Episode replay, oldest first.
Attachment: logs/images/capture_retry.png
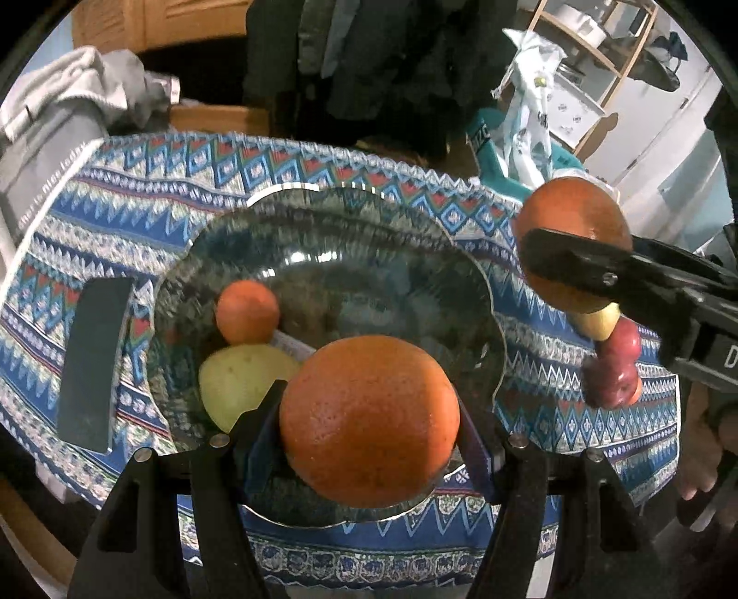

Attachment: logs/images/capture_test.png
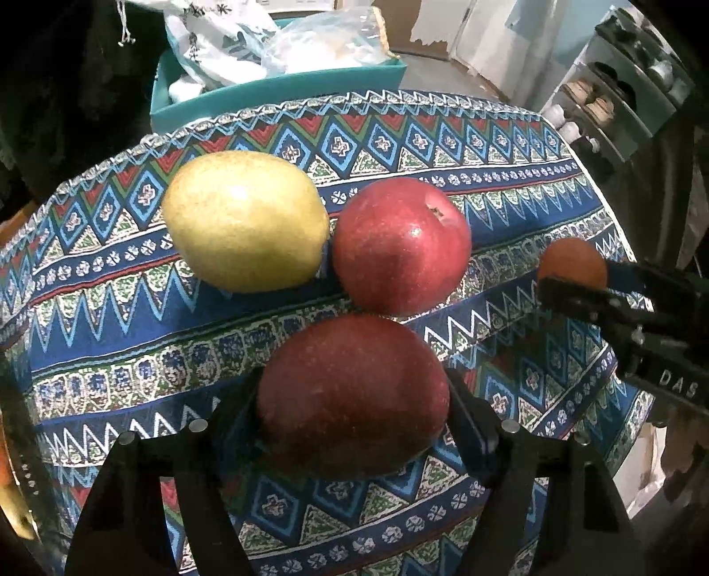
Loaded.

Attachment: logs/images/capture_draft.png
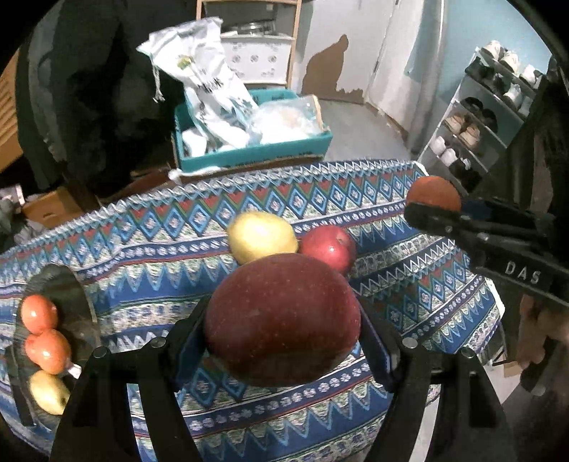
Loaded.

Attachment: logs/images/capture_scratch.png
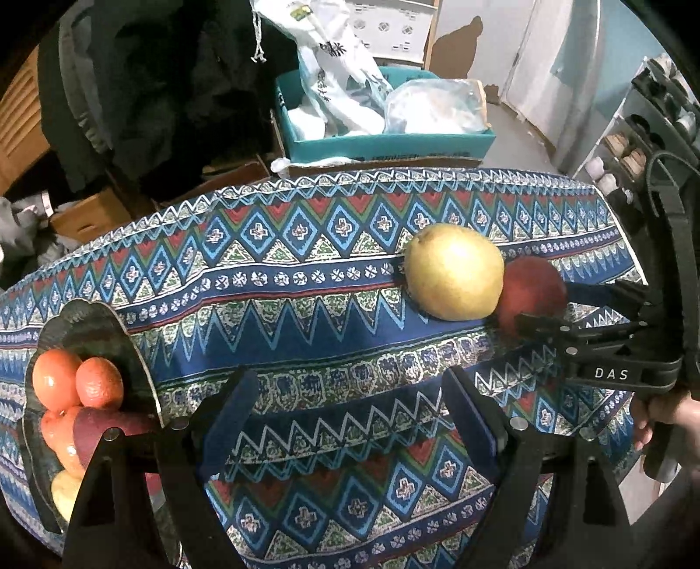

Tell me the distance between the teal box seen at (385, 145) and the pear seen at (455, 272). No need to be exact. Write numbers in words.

twenty-six centimetres

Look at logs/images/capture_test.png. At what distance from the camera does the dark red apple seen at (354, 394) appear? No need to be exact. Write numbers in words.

eight centimetres

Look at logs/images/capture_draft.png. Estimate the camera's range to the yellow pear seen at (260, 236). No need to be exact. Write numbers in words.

twenty-three centimetres

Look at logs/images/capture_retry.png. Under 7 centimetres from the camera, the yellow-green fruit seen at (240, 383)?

no

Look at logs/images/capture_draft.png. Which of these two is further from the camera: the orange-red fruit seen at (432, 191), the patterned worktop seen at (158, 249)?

the patterned worktop

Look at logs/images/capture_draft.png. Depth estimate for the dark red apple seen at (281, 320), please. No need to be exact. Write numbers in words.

eight centimetres

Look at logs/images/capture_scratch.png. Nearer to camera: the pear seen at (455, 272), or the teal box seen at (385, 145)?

the pear

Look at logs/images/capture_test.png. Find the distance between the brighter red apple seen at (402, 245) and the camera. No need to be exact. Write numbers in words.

eleven centimetres

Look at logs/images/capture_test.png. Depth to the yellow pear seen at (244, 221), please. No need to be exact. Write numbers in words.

ten centimetres

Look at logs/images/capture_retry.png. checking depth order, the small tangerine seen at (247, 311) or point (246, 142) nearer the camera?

the small tangerine seen at (247, 311)

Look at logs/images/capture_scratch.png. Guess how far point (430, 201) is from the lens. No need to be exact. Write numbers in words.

twenty-four centimetres

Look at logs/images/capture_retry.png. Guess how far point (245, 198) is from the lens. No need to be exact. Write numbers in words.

twenty-five centimetres

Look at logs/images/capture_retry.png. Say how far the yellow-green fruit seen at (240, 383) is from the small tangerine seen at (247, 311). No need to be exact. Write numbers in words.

five centimetres

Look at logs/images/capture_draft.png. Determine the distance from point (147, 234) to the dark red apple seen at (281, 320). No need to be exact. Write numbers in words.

twenty-four centimetres

